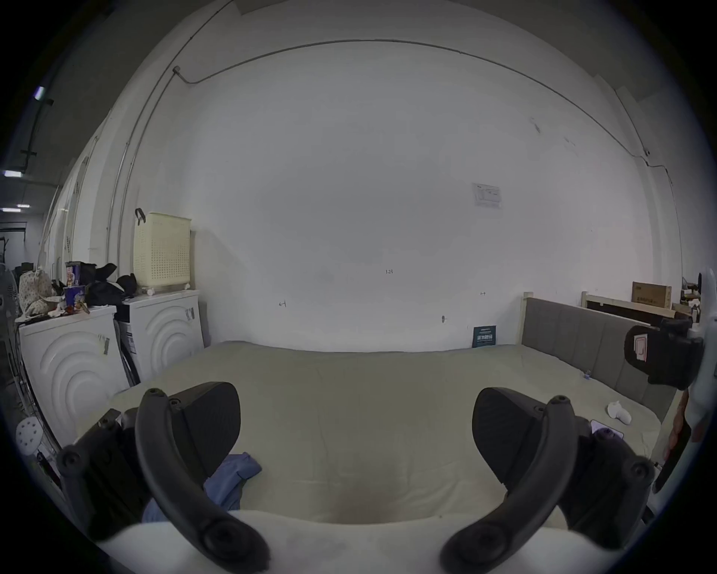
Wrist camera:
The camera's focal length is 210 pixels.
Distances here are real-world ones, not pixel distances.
Q1. How much distance lies between the spot at (508, 139) and the spot at (544, 248), point to point? No need to be exact.
A1. About 86cm, straight-line.

Q2. Measure the straight-line distance from the spot at (375, 186) to the spot at (223, 172). No need to be exact.
A2. Close to 111cm.

Q3. I'd like the distance from the camera to the spot at (544, 248). No need to be exact.
A3. The depth is 114cm.

Q4. Judge whether the spot at (232, 123) lies more than 57cm away from the camera. Answer yes or no.
A4. yes

Q5. Looking at this photo, what's the depth of the spot at (508, 139)? No need to be exact.
A5. It's roughly 107cm from the lens.

